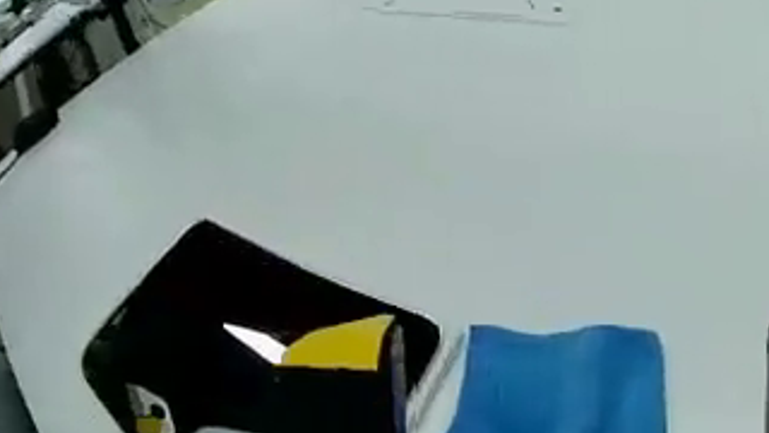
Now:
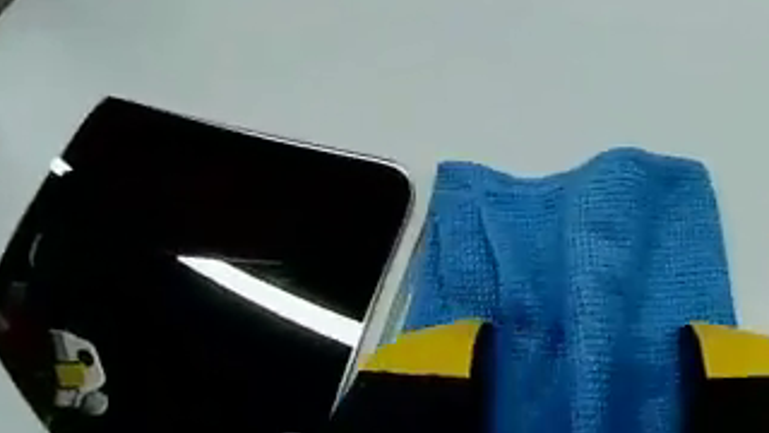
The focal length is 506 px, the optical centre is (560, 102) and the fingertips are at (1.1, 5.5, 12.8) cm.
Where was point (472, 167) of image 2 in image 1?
[494, 329]
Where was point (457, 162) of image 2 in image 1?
[484, 325]
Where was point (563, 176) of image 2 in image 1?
[559, 337]
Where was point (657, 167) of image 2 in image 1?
[625, 338]
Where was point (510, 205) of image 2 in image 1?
[518, 357]
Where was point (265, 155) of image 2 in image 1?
[335, 294]
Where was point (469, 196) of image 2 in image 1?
[490, 349]
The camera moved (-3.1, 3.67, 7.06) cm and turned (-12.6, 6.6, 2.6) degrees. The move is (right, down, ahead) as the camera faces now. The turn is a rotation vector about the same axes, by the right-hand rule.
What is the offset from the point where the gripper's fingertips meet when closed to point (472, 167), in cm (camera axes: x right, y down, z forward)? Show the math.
Same point in image 1: (494, 329)
Lens distortion: too large to triangulate
Estimated depth ≈ 15.1 cm
Right of the camera = (x − centre x) × depth / focal length = (472 − 560) × 15.1 / 506 = -2.6 cm
Down from the camera = (y − centre y) × depth / focal length = (167 − 102) × 15.1 / 506 = 1.9 cm
Offset = (right, down, depth) − fingertips = (-2.6, 1.9, 15.1) − (1.1, 5.5, 12.8) = (-3.7, -3.6, 2.3) cm
Between the fingers? no
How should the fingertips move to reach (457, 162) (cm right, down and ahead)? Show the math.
Same point in image 1: (484, 325)
Lens distortion: too large to triangulate
Estimated depth ≈ 15.6 cm
Right of the camera = (x − centre x) × depth / focal length = (457 − 560) × 15.6 / 506 = -3.2 cm
Down from the camera = (y − centre y) × depth / focal length = (162 − 102) × 15.6 / 506 = 1.8 cm
Offset = (right, down, depth) − fingertips = (-3.2, 1.8, 15.6) − (1.1, 5.5, 12.8) = (-4.3, -3.7, 2.8) cm
Between the fingers? no
